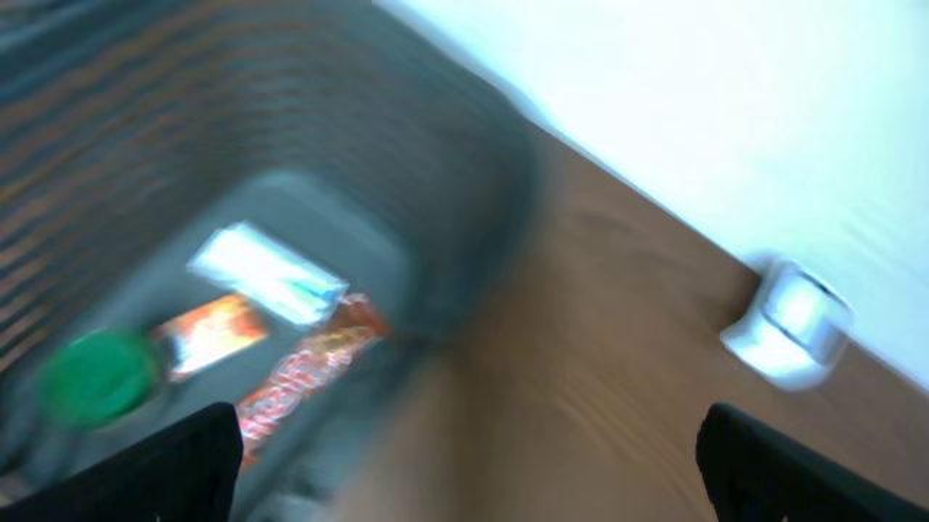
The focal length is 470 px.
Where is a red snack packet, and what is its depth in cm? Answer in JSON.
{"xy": [321, 357], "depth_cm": 46.1}
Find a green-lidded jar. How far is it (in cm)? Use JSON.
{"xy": [102, 374], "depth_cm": 34.0}
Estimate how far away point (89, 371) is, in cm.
33.9
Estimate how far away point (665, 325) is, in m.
0.620
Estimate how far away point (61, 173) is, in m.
0.323
